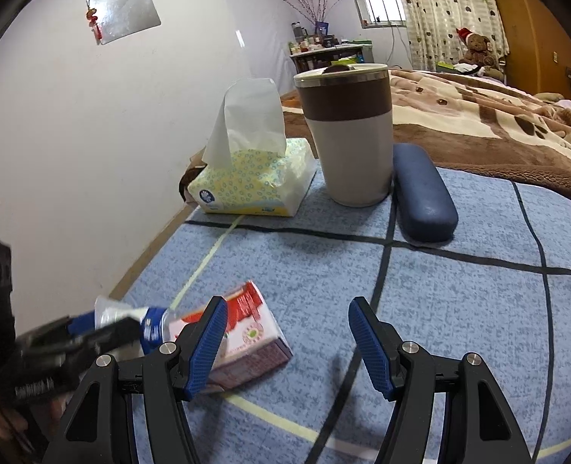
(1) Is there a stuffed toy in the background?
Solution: Yes, a brown stuffed toy is in the background.
(2) distance camera pixel (253, 393)
Solution: 0.128 meters
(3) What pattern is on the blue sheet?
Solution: It has dark and pale yellow lines crossing it.
(4) Less than 0.1 meters from the camera: is that where the yellow tissue pack at (250, 177) is? Return a boolean.
Solution: false
(5) At what distance from the camera does pixel (273, 180) appear?
Solution: 0.231 meters
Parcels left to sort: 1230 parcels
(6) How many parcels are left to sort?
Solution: 1230 parcels
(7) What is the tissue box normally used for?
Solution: Holding and dispensing tissues
(8) Check which of pixel (124, 247) and pixel (280, 316) is farther from the camera.
Solution: pixel (124, 247)
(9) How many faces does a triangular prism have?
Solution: Five faces
